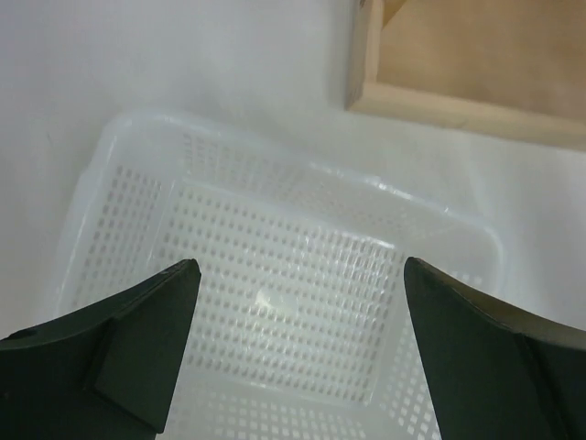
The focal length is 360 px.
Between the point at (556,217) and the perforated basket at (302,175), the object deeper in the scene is the point at (556,217).
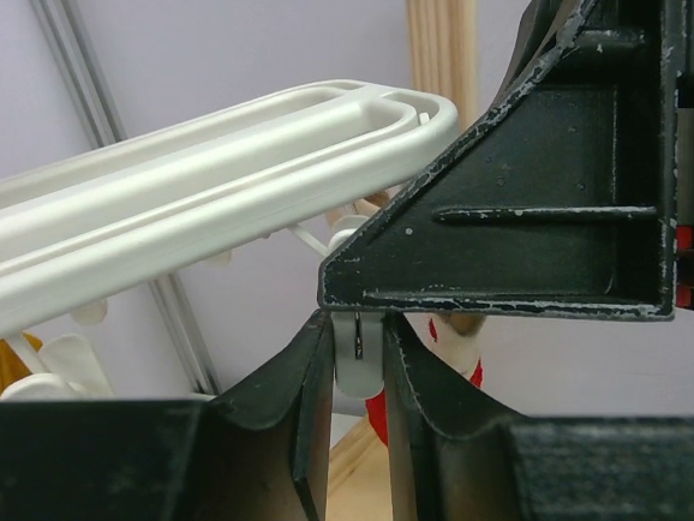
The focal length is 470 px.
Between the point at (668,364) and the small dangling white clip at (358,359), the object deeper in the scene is the point at (668,364).
